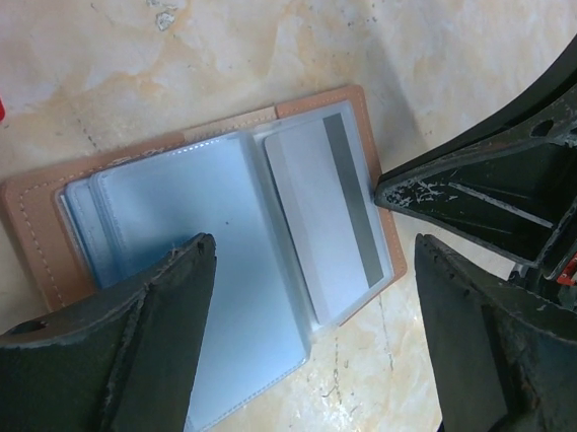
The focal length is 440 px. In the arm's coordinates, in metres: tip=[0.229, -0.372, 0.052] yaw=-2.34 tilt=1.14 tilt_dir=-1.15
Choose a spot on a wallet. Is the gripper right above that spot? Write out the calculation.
Wallet: at (257, 178)
Spot straight below the gripper: (260, 245)
Gap right in the picture ≈ -0.002 m
Gap up in the picture ≈ 0.027 m
Picture right, in the arm's axes = (cos(yaw), sin(yaw)) = (cos(-2.34), sin(-2.34)) = (-0.696, -0.718)
Picture up, in the arm's axes = (-sin(yaw), cos(yaw)) = (0.718, -0.696)
Move = gap right × picture right + gap up × picture up = -0.002 × (-0.696, -0.718) + 0.027 × (0.718, -0.696) = (0.021, -0.017) m
Target = tip + move = (0.229, -0.372) + (0.021, -0.017) = (0.250, -0.389) m
Length of the move = √(0.021² + (-0.017)²) = 0.027 m
Lined up (within 0.02 m)? 0.027 ≥ 0.02, so no
